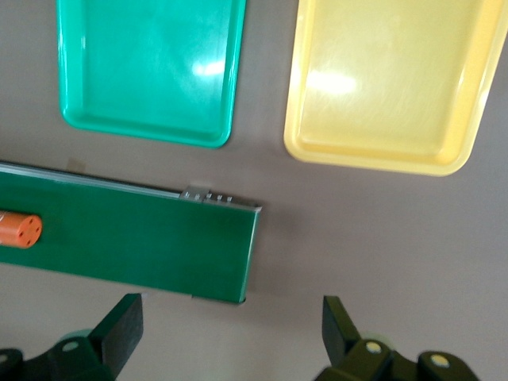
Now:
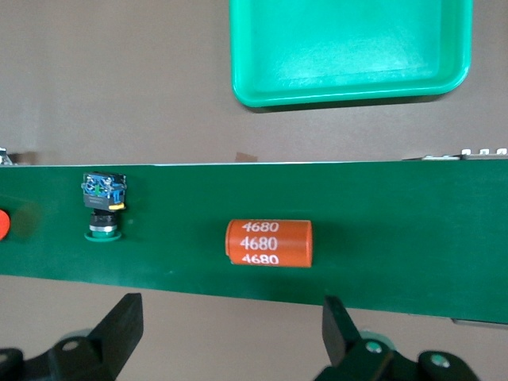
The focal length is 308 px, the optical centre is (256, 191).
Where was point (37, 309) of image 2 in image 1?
out of view
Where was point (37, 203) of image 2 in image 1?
out of view
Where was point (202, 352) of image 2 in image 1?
[40, 300]
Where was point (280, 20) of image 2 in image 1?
[105, 59]
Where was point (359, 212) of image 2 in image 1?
[136, 226]
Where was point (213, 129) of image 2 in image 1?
[48, 136]
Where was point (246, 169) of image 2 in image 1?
[58, 185]
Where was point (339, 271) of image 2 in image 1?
[122, 261]
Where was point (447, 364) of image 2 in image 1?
on the gripper
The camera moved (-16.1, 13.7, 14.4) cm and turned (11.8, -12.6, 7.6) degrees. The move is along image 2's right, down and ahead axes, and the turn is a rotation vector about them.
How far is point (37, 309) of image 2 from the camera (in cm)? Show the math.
In image 1: out of view, so can't triangulate
Depth by eye ≈ 50.4 cm
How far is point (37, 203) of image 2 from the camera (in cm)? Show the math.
In image 1: out of view, so can't triangulate
Depth by eye ≈ 39.3 cm
